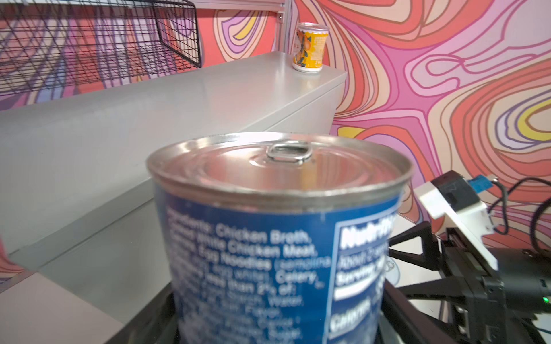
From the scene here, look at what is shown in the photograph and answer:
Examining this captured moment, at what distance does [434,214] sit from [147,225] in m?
0.299

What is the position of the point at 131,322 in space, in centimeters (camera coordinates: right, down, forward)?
(-4.1, 4.0, 5.4)

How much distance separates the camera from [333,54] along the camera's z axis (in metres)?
0.603

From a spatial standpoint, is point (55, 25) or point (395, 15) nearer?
point (55, 25)

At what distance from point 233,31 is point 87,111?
46.6cm

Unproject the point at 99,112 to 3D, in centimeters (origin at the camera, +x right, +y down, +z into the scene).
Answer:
(-21.5, -6.4, 23.2)

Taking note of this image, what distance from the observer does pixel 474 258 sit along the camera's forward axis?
20.6 centimetres

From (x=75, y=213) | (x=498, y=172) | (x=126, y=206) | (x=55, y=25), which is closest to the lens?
(x=75, y=213)

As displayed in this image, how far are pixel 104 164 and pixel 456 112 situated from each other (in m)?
0.669

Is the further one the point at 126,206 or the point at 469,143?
the point at 469,143

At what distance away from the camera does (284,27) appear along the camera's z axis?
65.7 cm

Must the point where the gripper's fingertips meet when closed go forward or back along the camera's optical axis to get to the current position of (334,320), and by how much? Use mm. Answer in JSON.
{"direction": "back", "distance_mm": 52}

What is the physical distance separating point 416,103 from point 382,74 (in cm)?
11.5

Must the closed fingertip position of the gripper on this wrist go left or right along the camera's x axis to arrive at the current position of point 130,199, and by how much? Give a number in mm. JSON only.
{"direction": "left", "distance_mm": 120}

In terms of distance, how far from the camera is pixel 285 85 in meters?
0.351

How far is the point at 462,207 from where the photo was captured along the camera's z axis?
0.671 feet

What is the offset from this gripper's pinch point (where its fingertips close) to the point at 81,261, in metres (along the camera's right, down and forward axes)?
(-0.150, 0.016, 0.053)

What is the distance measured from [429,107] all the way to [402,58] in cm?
13.9

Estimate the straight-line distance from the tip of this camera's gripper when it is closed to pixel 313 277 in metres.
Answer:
0.064

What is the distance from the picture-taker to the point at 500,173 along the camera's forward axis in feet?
1.518

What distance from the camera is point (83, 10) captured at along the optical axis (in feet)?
1.116

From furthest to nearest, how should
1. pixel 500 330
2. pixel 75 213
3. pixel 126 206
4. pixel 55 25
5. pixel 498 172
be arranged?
pixel 498 172 → pixel 55 25 → pixel 500 330 → pixel 126 206 → pixel 75 213

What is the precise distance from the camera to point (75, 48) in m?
0.356

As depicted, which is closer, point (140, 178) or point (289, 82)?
point (140, 178)

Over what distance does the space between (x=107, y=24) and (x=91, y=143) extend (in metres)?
0.334

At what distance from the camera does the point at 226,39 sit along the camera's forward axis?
0.562 m

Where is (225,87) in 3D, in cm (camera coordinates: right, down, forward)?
(-8.6, -12.7, 32.2)
